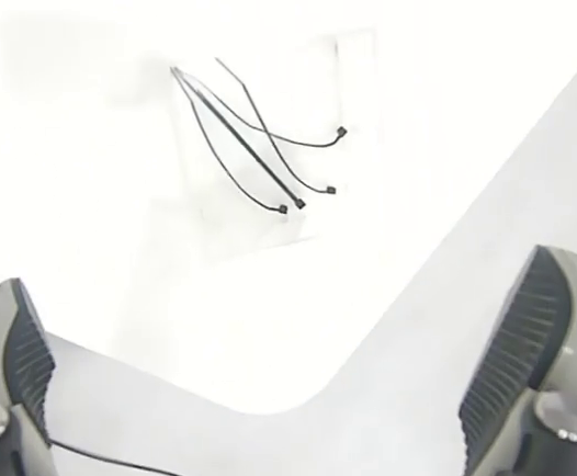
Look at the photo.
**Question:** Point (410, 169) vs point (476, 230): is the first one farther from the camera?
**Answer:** no

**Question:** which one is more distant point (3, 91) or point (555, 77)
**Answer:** point (555, 77)

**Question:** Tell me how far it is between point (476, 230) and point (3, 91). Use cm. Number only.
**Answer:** 105.3

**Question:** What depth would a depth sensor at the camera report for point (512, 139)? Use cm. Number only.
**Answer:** 29.7

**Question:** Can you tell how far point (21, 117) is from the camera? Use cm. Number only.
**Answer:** 22.8

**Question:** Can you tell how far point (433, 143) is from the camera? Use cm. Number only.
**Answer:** 28.5

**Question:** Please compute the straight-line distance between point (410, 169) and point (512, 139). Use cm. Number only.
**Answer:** 6.5

